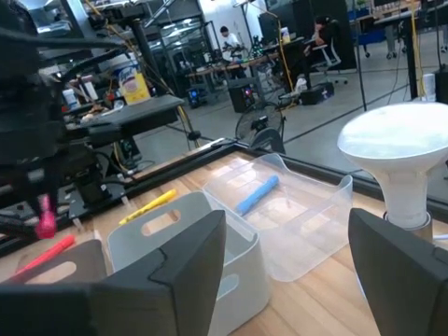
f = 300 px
How far away is the blue marker from the hand's fingertips? (Unit: centimeters) Leave out the unit.
Answer: 41.4
